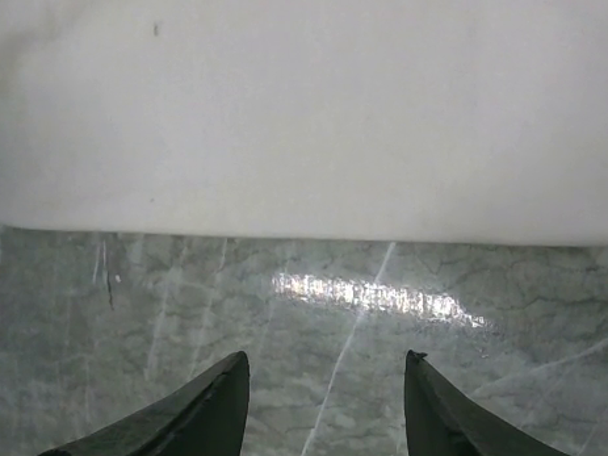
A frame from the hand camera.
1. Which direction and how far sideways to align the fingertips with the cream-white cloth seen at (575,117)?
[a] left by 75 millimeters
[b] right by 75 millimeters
[b] right by 75 millimeters
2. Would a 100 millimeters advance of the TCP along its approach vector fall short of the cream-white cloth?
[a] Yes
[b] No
[b] No
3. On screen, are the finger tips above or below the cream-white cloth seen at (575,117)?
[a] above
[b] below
[b] below
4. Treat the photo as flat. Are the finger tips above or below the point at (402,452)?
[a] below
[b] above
[b] above
